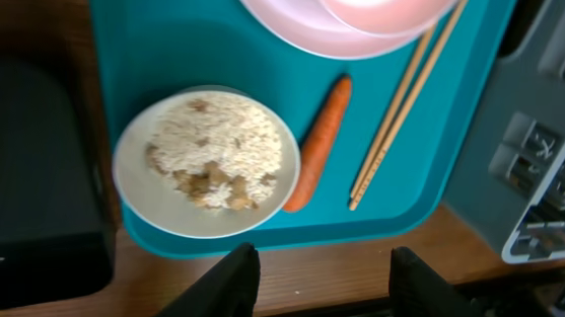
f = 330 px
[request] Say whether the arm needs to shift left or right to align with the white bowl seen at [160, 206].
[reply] left
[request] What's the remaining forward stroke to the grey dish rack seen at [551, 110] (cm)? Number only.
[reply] 16.9
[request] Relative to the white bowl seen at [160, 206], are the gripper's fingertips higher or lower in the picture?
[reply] lower
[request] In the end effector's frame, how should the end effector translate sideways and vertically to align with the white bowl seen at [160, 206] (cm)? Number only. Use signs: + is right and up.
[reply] [-12.1, -7.6]
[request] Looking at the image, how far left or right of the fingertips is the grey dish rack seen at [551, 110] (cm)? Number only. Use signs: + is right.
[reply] 17.6
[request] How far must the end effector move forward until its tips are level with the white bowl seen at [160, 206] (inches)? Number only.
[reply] 4.9
